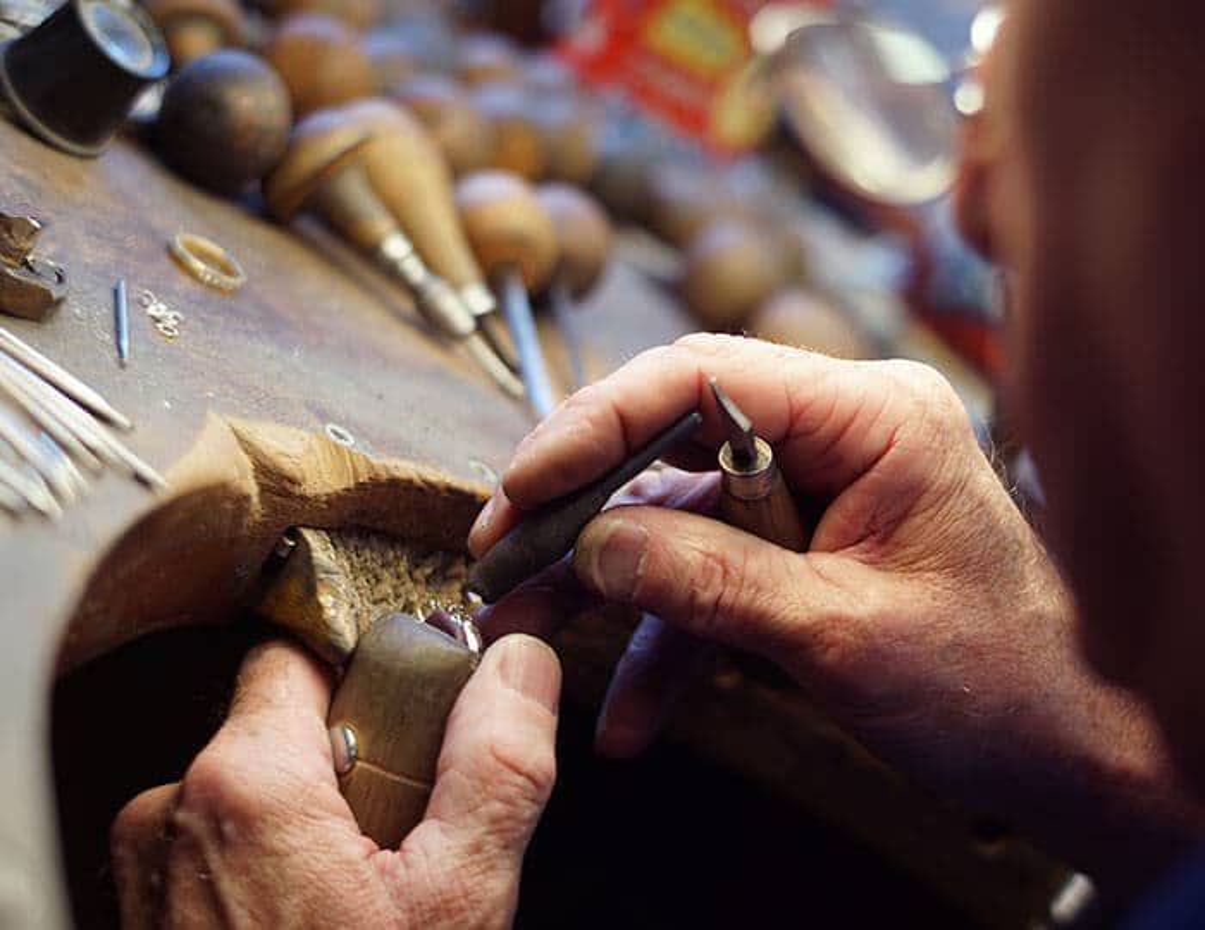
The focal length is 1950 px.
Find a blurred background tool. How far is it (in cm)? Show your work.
Pixel: (370, 224)
Endpoints: (295, 131), (519, 393)
Size in pixels = sqrt((519 - 295)^2 + (393 - 131)^2) = 345 px
Physical size ≈ 10.5 cm
Distance from the camera = focal length * physical size / size in pixels = 1950 * 10.5 / 345 = 59.3 cm
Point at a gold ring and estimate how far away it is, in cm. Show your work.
Pixel: (207, 262)
Endpoints: (173, 238), (241, 285)
Size in pixels = sqrt((241 - 173)^2 + (285 - 238)^2) = 83 px
Physical size ≈ 2.2 cm
Distance from the camera = focal length * physical size / size in pixels = 1950 * 2.2 / 83 = 51.7 cm
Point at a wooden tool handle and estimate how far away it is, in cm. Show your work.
Pixel: (395, 722)
Endpoints: (377, 844), (415, 619)
Size in pixels = sqrt((415 - 377)^2 + (844 - 619)^2) = 228 px
Physical size ≈ 4.9 cm
Distance from the camera = focal length * physical size / size in pixels = 1950 * 4.9 / 228 = 41.9 cm
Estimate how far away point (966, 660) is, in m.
0.438
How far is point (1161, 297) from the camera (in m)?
0.312
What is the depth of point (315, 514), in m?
0.444
